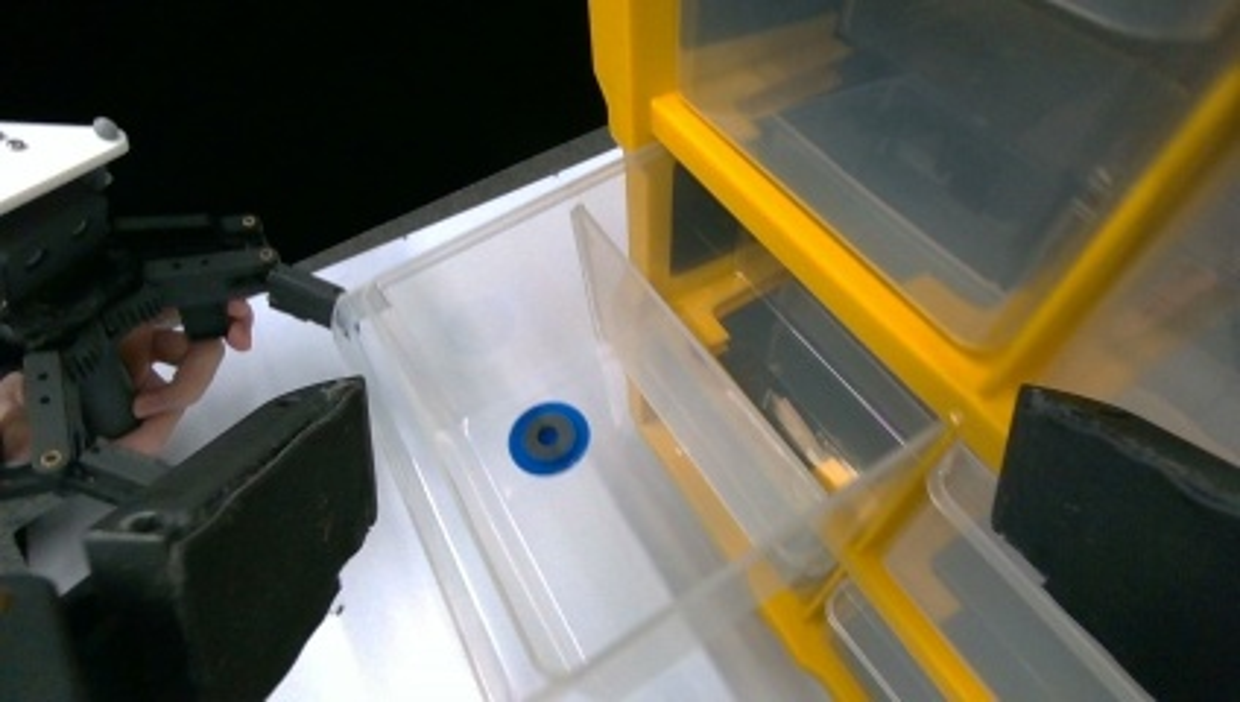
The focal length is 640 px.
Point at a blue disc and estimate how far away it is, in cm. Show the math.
Pixel: (548, 440)
Edge pixels: (510, 440), (589, 440)
Size in the image = 589 - 510 = 79 px
True size ~ 2.7 cm
Depth = focal length * true size / size in the image = 640 * 2.7 / 79 = 21.9 cm
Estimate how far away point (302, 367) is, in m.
0.40
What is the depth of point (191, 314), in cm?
28.3
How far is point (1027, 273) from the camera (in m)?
0.11
